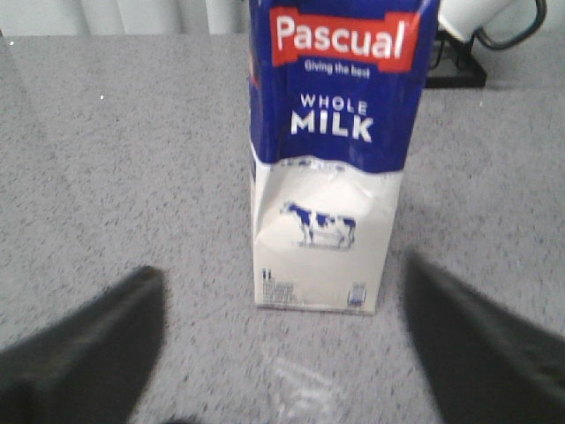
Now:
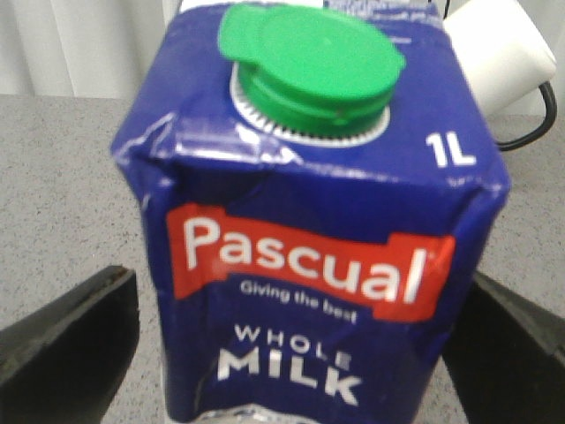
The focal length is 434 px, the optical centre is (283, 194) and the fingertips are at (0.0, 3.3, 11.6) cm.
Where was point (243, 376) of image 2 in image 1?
[304, 134]
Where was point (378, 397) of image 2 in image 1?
[383, 134]
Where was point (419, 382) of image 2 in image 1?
[408, 122]
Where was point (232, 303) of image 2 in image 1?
[300, 79]
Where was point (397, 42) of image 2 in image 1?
out of view
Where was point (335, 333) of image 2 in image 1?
[357, 88]
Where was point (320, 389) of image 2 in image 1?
[350, 136]
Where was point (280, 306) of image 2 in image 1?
[327, 77]
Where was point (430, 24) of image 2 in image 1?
out of view
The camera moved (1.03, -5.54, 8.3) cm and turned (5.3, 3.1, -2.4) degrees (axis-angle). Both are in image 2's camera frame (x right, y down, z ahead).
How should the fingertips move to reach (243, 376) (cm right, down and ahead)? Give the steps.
Match in image 1: (304, 134)
Lens distortion: small
Corrected for the turn = (304, 134) rotated by (-5.3, -3.1, 2.4) degrees = (282, 175)
Parallax in y = 175 − 376 = -201 px
Pixels from centre = 175 − 194 = -19 px
Depth = (focal length × move down − pixels from centre × move ahead) ÷ parallax = (434 × (-5.54) − (-19) × 8.3) ÷ (-201) = (-2404.36 − (-157.7)) ÷ (-201) = -2246.66 ÷ (-201) = 11.2 cm
Right of the camera = (x − centre x) × depth ÷ focal length = (243 − 283) × 11.2 ÷ 434 = -1.0 cm
Down from the camera = (y − centre y) × depth ÷ focal length = (376 − 194) × 11.2 ÷ 434 = 4.7 cm
From the fingertips = (right, down, depth) − fingertips = (-1.0, 4.7, 11.2) − (0.0, 3.3, 11.6) = (-1.0, 1.4, -0.4) cm
Between the fingers? maybe
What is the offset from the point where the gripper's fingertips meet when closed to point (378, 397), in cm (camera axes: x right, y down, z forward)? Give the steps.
Match in image 1: (383, 134)
Lens distortion: small
Corrected for the turn = (383, 134) rotated by (-5.3, -3.1, 2.4) degrees = (359, 179)
Parallax in y = 179 − 397 = -218 px
Pixels from centre = 179 − 194 = -15 px
Depth = (focal length × move down − pixels from centre × move ahead) ÷ parallax = (434 × (-5.54) − (-15) × 8.3) ÷ (-218) = (-2404.36 − (-124.5)) ÷ (-218) = -2279.86 ÷ (-218) = 10.5 cm
Right of the camera = (x − centre x) × depth ÷ focal length = (378 − 283) × 10.5 ÷ 434 = 2.3 cm
Down from the camera = (y − centre y) × depth ÷ focal length = (397 − 194) × 10.5 ÷ 434 = 4.9 cm
From the fingertips = (right, down, depth) − fingertips = (2.3, 4.9, 10.5) − (0.0, 3.3, 11.6) = (2.3, 1.6, -1.1) cm
Between the fingers? maybe
